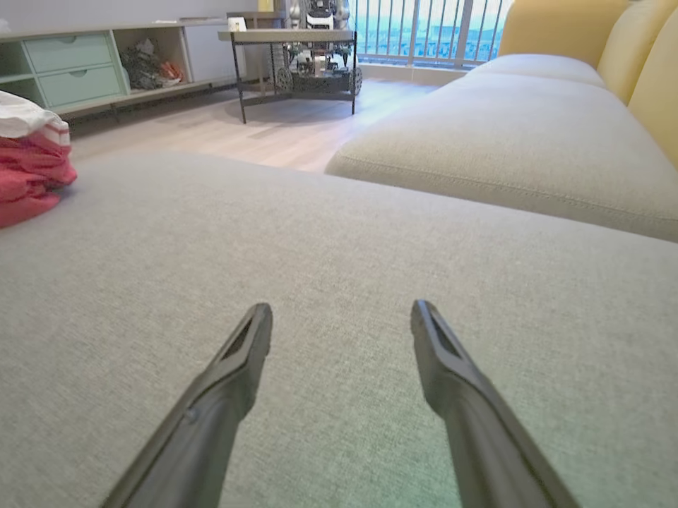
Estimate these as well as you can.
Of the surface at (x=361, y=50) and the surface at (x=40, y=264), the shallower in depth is the surface at (x=40, y=264).
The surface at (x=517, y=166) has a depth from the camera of 512 mm.
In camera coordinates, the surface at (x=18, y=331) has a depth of 190 mm.
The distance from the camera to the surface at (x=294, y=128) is 2077 mm.
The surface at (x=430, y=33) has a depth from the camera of 3561 mm.
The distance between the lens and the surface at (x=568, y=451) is 128 mm.
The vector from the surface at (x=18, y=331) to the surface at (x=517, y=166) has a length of 571 mm.
